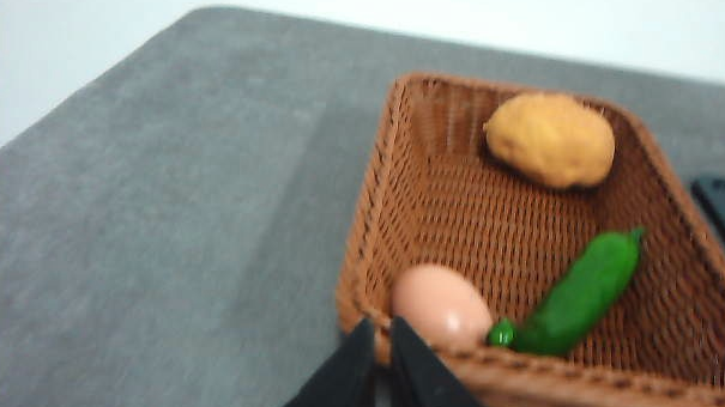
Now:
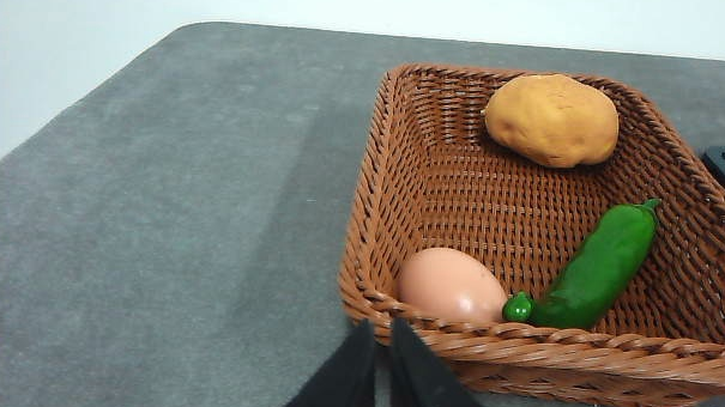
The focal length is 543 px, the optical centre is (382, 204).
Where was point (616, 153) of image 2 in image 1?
[609, 177]
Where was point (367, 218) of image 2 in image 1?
[366, 232]
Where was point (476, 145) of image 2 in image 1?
[476, 155]
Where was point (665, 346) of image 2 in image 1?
[634, 381]
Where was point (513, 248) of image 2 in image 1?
[503, 266]
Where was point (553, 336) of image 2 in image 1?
[531, 365]
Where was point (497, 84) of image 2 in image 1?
[501, 98]
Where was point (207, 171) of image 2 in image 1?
[214, 165]
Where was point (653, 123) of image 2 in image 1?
[647, 152]
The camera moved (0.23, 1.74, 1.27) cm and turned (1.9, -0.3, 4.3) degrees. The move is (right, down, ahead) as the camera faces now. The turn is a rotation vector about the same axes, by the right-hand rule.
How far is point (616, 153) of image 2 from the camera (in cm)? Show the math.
Same point in image 1: (609, 177)
Lens distortion: small
Corrected for the turn = (609, 177) rotated by (-1.9, 0.3, -4.3) degrees = (610, 178)
Shift in y = 178 - 153 = 25 px
Pixels from centre = 178 - 204 = -26 px
Depth = (focal length * move down - pixels from centre * move ahead) / shift = (543 * 1.74 - (-26) * 1.27) / 25 = (944.82 - (-33.02)) / 25 = 977.84 / 25 = 39.1 cm
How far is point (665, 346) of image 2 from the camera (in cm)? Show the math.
Same point in image 1: (634, 381)
Lens distortion: small
Corrected for the turn = (634, 381) rotated by (-1.9, 0.3, -4.3) degrees = (654, 382)
Shift in y = 382 - 346 = 36 px
Pixels from centre = 382 - 204 = 178 px
Depth = (focal length * move down - pixels from centre * move ahead) / shift = (543 * 1.74 - 178 * 1.27) / 36 = (944.82 - 226.06) / 36 = 718.76 / 36 = 20.0 cm
